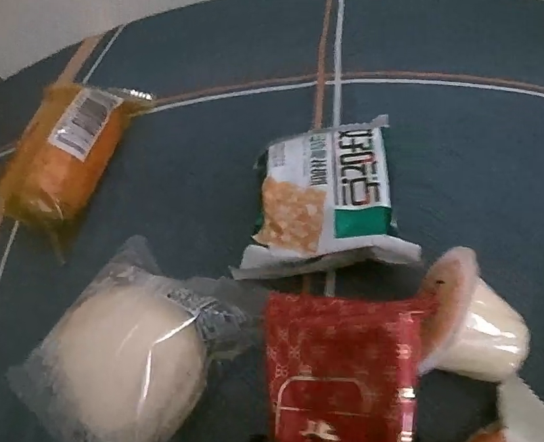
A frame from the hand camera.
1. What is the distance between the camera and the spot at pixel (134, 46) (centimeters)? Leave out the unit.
31.2
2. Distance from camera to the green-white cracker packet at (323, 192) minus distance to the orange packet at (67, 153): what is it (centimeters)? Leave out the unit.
-4.0
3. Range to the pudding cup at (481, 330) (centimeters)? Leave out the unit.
10.6
